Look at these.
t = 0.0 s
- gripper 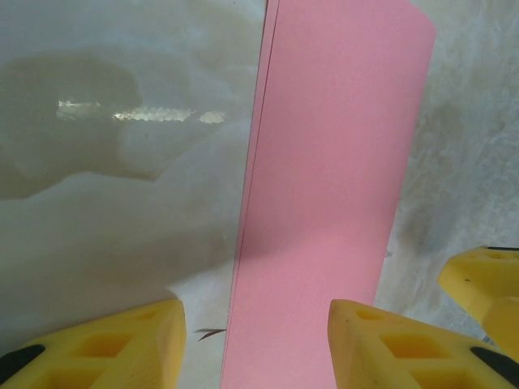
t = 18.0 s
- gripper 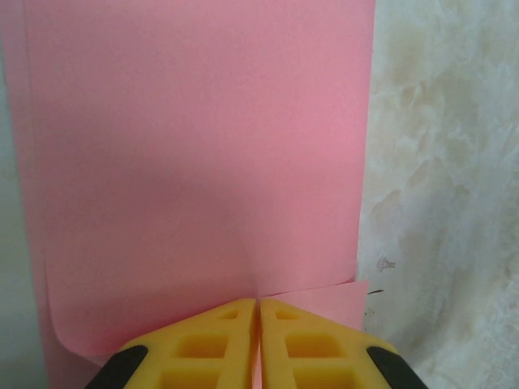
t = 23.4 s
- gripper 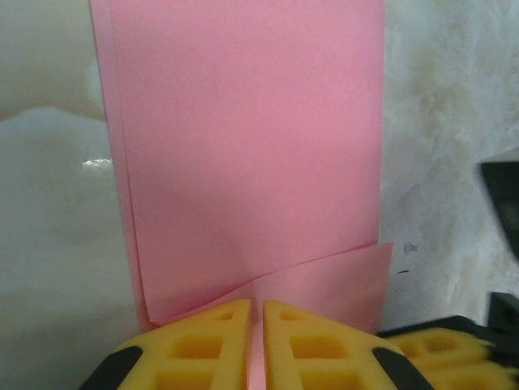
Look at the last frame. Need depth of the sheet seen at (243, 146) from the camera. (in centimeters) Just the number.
8.7
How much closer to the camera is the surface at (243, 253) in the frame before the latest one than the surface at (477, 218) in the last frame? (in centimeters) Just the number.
11.8
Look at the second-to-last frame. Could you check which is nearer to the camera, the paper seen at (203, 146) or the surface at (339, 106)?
paper seen at (203, 146)
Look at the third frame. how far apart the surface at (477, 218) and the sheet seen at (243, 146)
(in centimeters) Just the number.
19.1
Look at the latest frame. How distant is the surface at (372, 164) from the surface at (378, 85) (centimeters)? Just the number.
3.0
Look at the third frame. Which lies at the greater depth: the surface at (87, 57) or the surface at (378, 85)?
surface at (378, 85)
